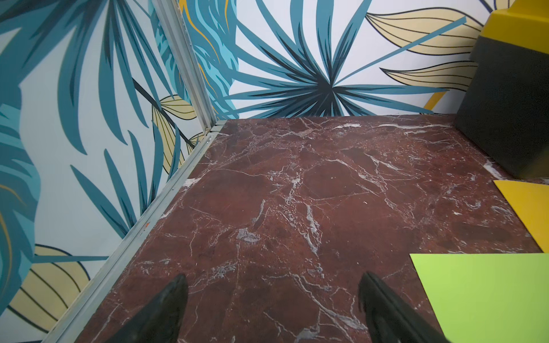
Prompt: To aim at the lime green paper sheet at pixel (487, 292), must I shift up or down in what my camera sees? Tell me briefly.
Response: Down, in the image.

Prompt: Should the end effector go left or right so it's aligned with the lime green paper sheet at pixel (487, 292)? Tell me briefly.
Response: Right!

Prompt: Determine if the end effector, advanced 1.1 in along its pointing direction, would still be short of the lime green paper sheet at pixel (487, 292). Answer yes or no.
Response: Yes.

